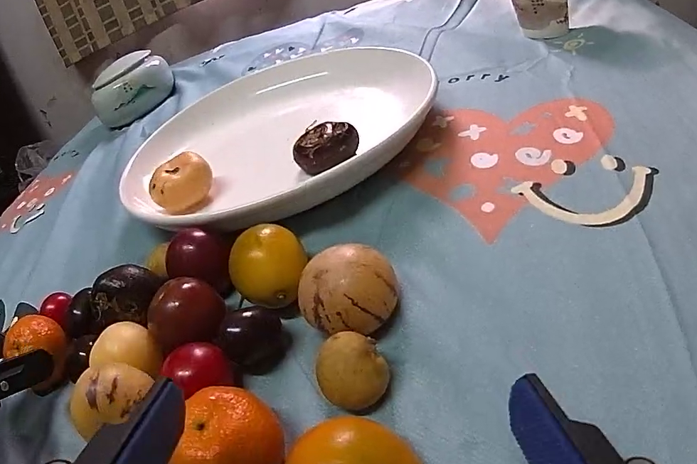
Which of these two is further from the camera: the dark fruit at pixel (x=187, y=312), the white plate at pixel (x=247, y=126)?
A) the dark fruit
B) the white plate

B

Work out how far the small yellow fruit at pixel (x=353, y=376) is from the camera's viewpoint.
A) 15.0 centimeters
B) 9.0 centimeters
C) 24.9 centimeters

A

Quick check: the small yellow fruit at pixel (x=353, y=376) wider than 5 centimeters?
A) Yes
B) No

B

